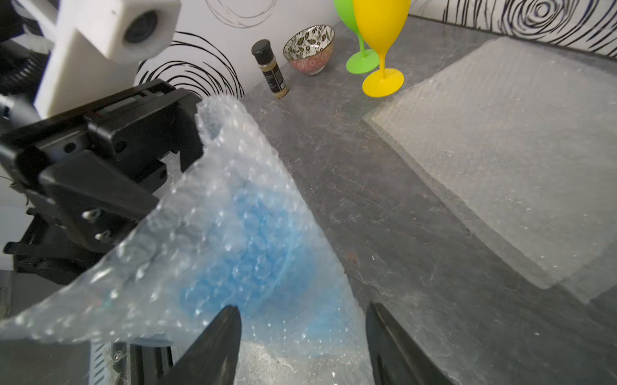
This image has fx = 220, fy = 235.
Measured from the camera, the surface at (388, 141) is 33.5 centimeters away.
The segment joining the surface at (515, 78) and the surface at (388, 141) has a length of 20.3 centimeters.
As far as I can tell, the surface at (443, 195) is 27.6 centimeters from the camera.
The distance from the camera to the surface at (501, 270) is 22.3 centimeters.
The depth of the surface at (79, 176) is 9.9 centimeters.
Measured from the camera, the farther of the surface at (515, 78) and the surface at (544, 243) is the surface at (515, 78).
The z-distance from the camera to the surface at (239, 306) is 10.1 centimeters.
The straight-line distance between the surface at (79, 176) and the surface at (544, 243) is 37.5 centimeters.
